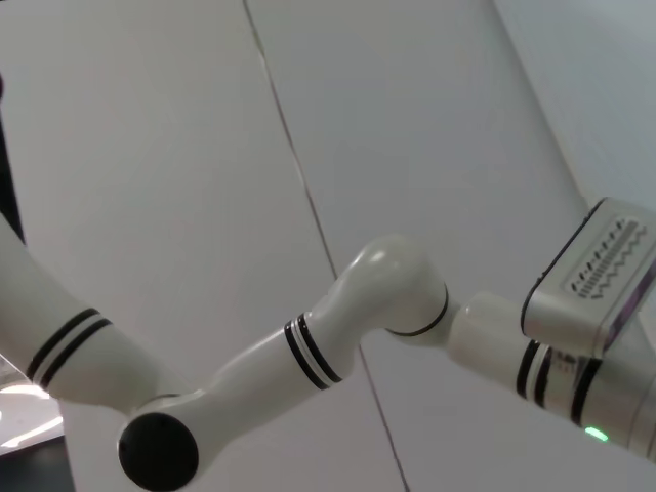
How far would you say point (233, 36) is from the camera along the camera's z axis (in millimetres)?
952

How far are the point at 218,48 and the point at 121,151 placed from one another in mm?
216

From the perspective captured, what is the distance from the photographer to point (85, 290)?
82.3 centimetres

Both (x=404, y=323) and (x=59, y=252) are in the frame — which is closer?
(x=404, y=323)

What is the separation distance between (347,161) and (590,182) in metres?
0.356

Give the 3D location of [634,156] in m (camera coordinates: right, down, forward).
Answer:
(0.404, -0.123, 0.844)

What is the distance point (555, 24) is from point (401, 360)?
1.792ft

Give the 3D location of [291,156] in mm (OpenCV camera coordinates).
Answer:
(-63, -133, 903)

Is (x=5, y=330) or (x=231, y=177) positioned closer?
(x=5, y=330)

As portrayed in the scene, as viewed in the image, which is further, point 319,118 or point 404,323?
point 319,118

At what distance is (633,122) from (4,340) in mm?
781

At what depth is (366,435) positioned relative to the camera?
78.2 centimetres

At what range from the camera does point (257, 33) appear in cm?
95.7

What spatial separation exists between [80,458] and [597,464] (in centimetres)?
64.0

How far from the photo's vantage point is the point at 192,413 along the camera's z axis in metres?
0.474

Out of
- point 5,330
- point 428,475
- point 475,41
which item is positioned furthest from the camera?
point 475,41

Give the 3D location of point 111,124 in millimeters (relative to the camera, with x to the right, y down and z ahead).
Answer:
(-321, -176, 897)

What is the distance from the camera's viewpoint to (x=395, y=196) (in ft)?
2.941

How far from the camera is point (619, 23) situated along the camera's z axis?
836 millimetres

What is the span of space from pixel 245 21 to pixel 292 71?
11.1cm

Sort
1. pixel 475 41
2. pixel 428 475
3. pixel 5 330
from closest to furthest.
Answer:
pixel 5 330
pixel 428 475
pixel 475 41

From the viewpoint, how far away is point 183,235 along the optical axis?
85.6 centimetres

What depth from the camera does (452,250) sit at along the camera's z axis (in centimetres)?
87.7
